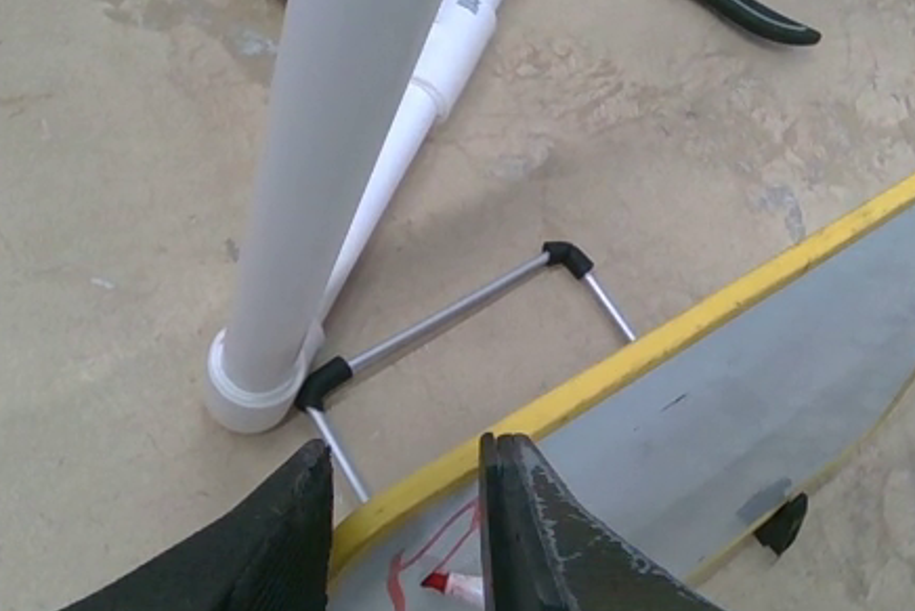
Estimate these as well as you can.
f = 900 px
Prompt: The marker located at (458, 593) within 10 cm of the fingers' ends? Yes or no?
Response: yes

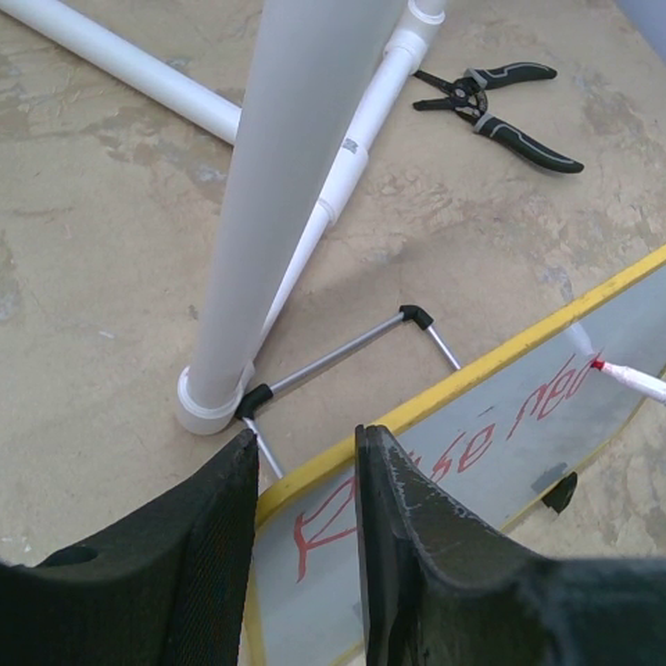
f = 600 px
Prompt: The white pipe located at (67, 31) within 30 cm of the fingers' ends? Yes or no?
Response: no

